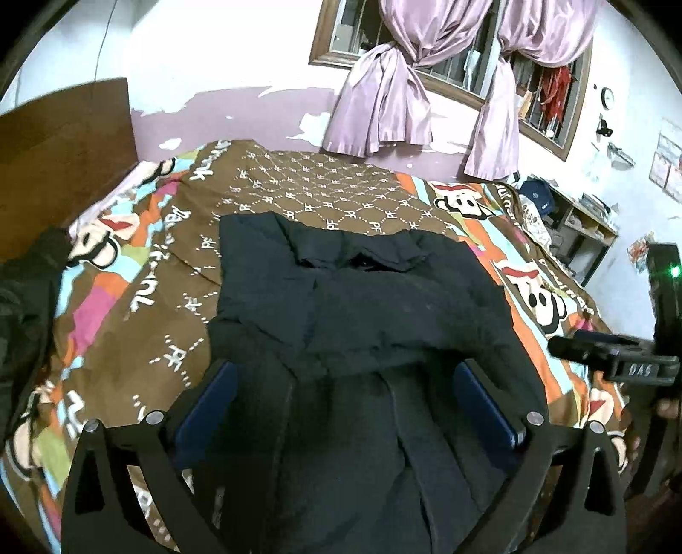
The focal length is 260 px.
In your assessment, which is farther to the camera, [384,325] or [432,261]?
[432,261]

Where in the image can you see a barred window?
[541, 98]

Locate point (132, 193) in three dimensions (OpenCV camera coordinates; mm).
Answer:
(-735, -331, 656)

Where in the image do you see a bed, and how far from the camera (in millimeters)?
(179,264), 408 millimeters

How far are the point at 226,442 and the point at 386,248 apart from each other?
0.413 m

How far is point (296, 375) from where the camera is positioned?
268 mm

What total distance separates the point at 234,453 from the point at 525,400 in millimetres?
391

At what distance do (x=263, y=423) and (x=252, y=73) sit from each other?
1.243 metres

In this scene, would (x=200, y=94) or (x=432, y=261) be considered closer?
(x=432, y=261)

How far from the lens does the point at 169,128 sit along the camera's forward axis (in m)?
0.866

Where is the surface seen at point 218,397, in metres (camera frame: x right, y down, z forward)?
(-0.050, 0.045, 0.091)

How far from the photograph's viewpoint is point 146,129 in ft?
2.696

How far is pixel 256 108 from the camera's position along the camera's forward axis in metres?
0.919

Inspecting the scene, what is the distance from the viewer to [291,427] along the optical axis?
21.6 centimetres

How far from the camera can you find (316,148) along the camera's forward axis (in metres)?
1.104

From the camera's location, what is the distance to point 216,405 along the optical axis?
3.50 inches

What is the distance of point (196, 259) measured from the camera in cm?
41.0

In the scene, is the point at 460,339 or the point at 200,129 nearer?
the point at 460,339

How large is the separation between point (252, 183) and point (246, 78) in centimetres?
61.9
